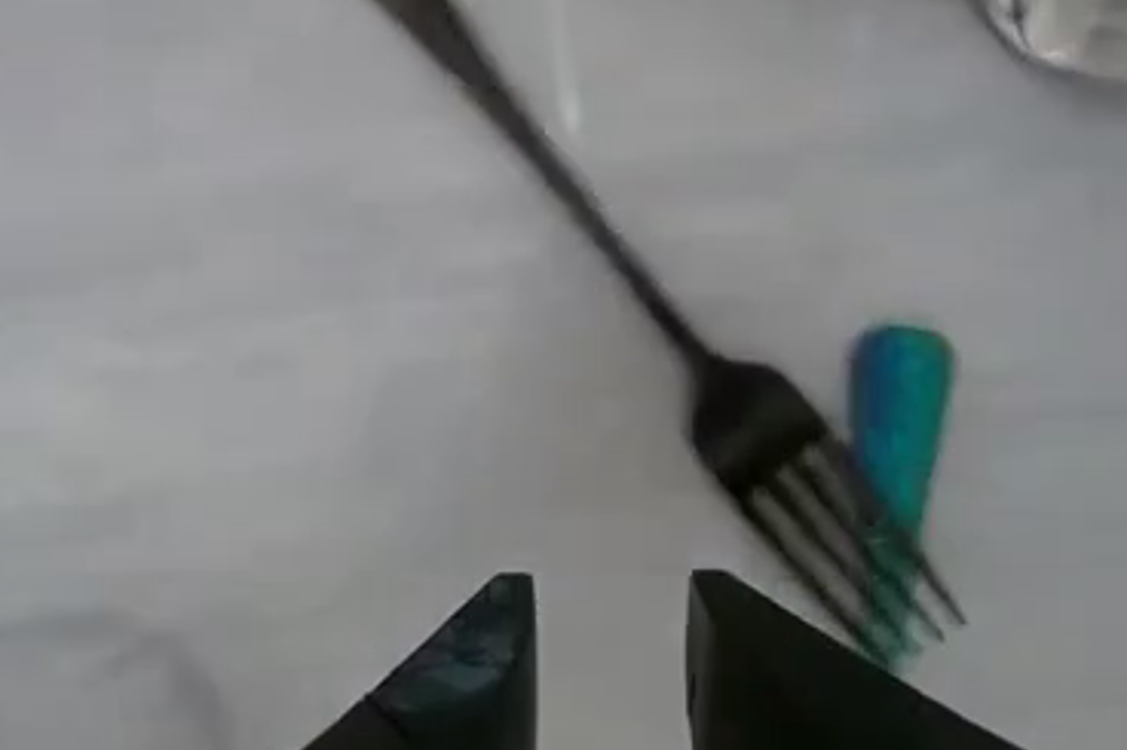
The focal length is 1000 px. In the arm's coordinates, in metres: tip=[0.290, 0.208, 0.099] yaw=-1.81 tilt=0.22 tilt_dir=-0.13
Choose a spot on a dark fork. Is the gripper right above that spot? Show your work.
Dark fork: pixel (773, 451)
Going straight down, the gripper lands at: (565, 478)
Error right in the image ≈ 0.043 m
Error up in the image ≈ 0.006 m
Image right, in the arm's axes = (cos(yaw), sin(yaw)) = (cos(-1.81), sin(-1.81)) = (-0.237, -0.972)
Image up, in the arm's axes = (-sin(yaw), cos(yaw)) = (0.972, -0.237)
Move = error right × image right + error up × image up = 0.043 × (-0.237, -0.972) + 0.006 × (0.972, -0.237) = (-0.004, -0.043) m
New position = tip + move = (0.290, 0.208) + (-0.004, -0.043) = (0.286, 0.165) m
Distance to move = √((-0.004)² + (-0.043)²) = 0.043 m
Lined up (within 0.02 m)? 0.043 ≥ 0.02, so no
